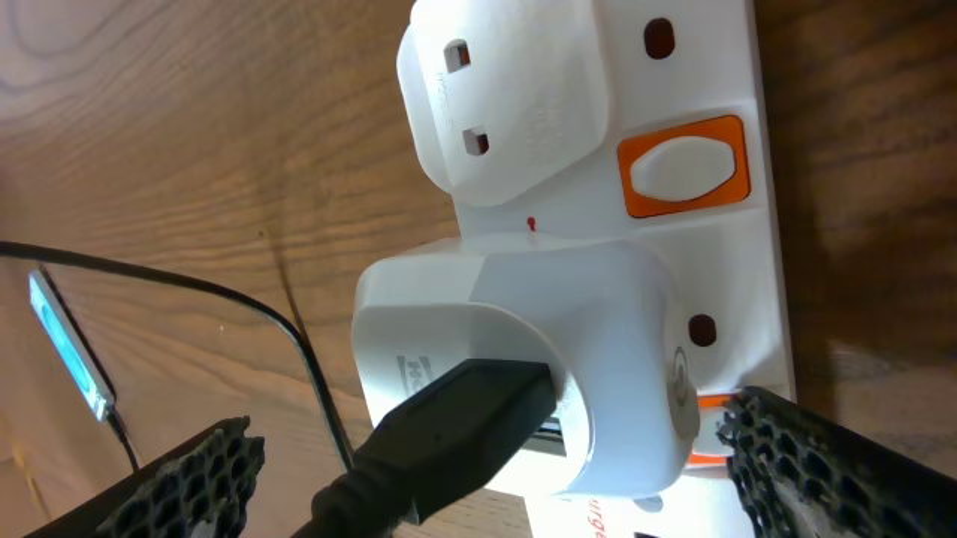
For the TCP to aim directly at the white adapter seen at x=583, y=99, the required in-plane correction is 0.020 m to the right and 0.062 m up.
From the viewpoint of this photo, the black plug seen at x=440, y=446 is 0.058 m away.
Compared with the fingertips, the black plug seen at x=440, y=446 sits off to the side by 0.004 m to the left.
Looking down the gripper's axis, the fingertips are behind the white adapter seen at x=583, y=99 by 0.023 m.
